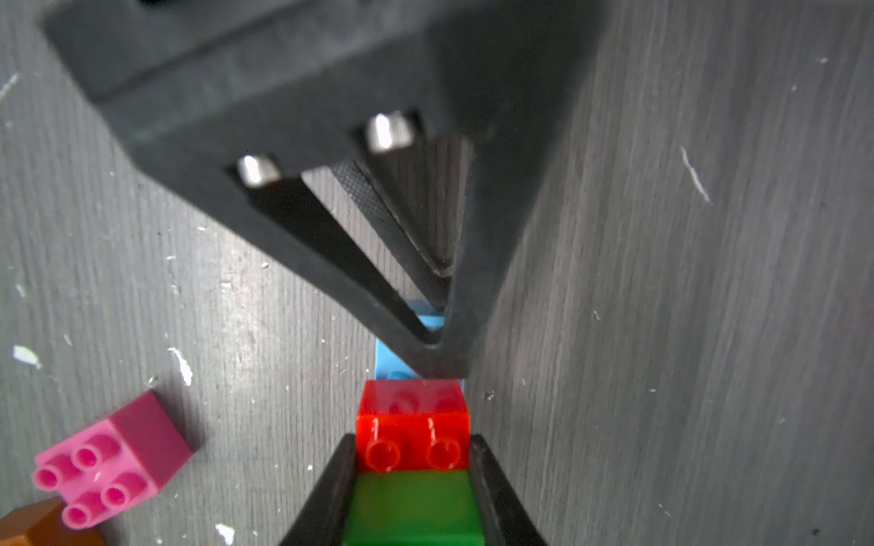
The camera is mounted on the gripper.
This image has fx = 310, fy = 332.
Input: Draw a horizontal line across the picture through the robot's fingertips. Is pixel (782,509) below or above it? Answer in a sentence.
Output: Pixel (782,509) appears below the robot's fingertips in the picture.
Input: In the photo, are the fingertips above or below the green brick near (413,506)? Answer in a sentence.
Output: In the photo, the fingertips are above the green brick near (413,506).
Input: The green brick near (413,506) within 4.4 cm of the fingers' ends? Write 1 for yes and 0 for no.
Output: 1
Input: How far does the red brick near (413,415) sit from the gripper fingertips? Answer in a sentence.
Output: The red brick near (413,415) sits 0.021 m from the gripper's fingertips.
